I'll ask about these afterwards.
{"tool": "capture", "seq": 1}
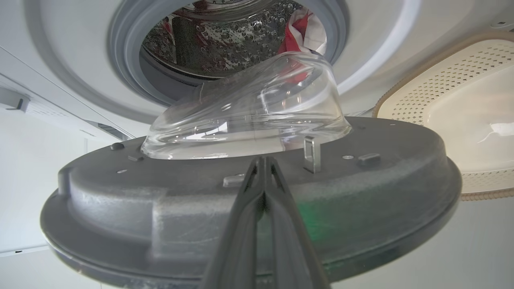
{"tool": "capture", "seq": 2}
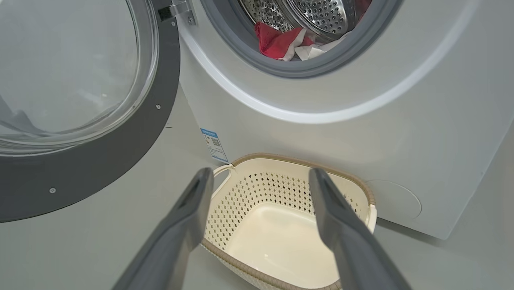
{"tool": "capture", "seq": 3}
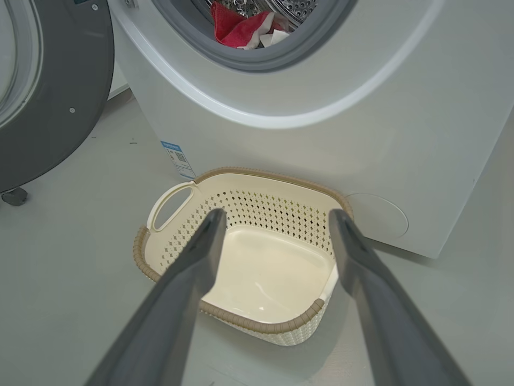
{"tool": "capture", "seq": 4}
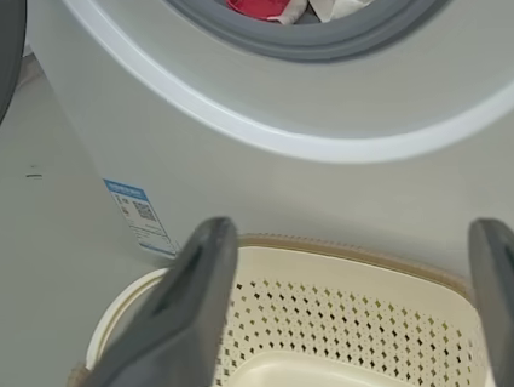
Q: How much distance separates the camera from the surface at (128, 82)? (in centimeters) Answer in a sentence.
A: Relative to the camera, the surface at (128, 82) sits at a depth of 50.3 centimetres.
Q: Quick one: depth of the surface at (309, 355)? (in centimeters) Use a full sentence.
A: The distance between the camera and the surface at (309, 355) comes out to 52.0 centimetres.
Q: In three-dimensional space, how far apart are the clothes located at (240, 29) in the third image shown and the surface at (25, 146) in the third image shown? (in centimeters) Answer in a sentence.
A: In the real scene, the clothes located at (240, 29) in the third image shown and the surface at (25, 146) in the third image shown are separated by 33.9 centimetres, point to point.
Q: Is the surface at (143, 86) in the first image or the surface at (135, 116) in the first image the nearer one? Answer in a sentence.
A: For the surface at (143, 86) in the first image versus the surface at (135, 116) in the first image, closer to the camera is the surface at (143, 86) in the first image.
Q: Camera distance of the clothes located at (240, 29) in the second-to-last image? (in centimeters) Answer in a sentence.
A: The distance between the camera and the clothes located at (240, 29) in the second-to-last image comes out to 38.4 centimetres.
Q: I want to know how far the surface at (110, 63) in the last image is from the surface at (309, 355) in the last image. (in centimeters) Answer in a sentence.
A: distance from the surface at (110, 63) in the last image to the surface at (309, 355) in the last image is roughly 30.0 centimetres
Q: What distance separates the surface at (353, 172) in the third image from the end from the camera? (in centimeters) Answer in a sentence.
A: The camera sees the surface at (353, 172) in the third image from the end at a depth of 42.5 centimetres.
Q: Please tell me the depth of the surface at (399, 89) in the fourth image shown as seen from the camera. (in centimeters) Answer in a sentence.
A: Seen from the camera, the surface at (399, 89) in the fourth image shown lies at a depth of 38.1 centimetres.
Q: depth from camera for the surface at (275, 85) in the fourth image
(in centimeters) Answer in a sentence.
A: In camera coordinates, the surface at (275, 85) in the fourth image has a depth of 44.1 centimetres.
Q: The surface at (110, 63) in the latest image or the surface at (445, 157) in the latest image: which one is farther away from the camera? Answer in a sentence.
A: For the surface at (110, 63) in the latest image versus the surface at (445, 157) in the latest image, the deeper object is the surface at (110, 63) in the latest image.
